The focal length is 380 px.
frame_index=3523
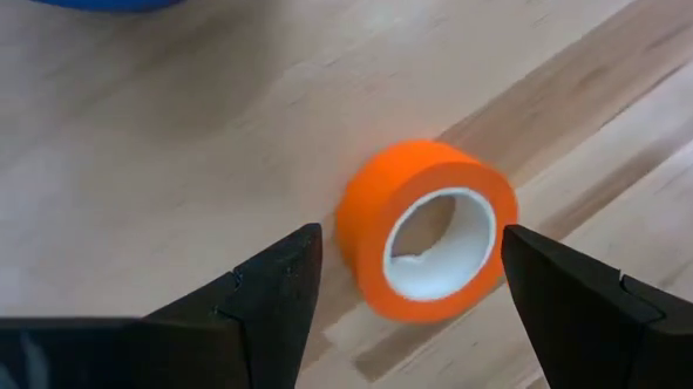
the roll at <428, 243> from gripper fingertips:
4.7 cm
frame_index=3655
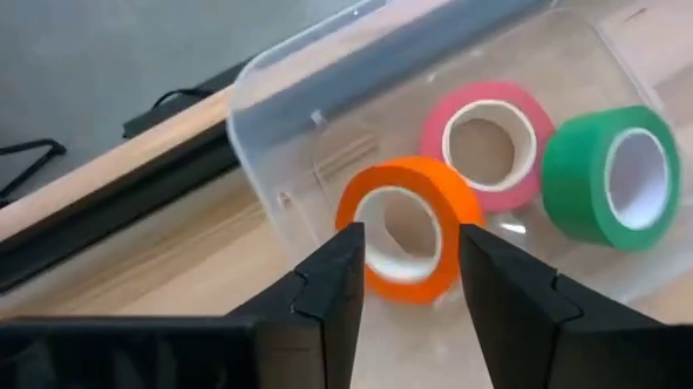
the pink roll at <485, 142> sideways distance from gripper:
4.3 cm to the right
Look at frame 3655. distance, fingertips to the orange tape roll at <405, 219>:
7.3 cm
